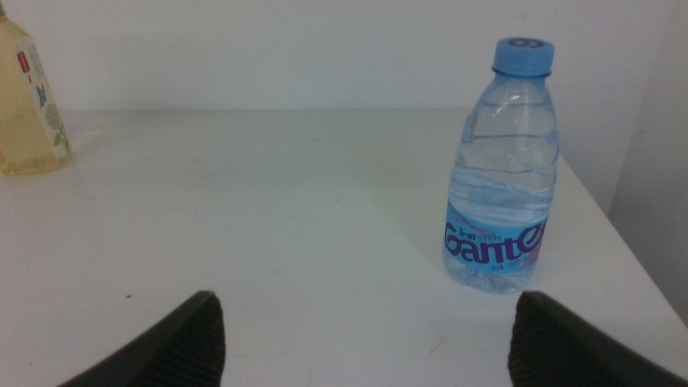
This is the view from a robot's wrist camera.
Q1. How big is the gap between the gripper tips and the blue cap at [524, 54] (millimeters)? Leave out the unit.
A1. 197

Q2. From fingertips to the bottle at [507, 151], what's the distance (millimeters)? Leave out the unit.
A2. 198

Q3. Tell me which way, left or right, the TCP should go for the blue label at [496, 248].
A3. right

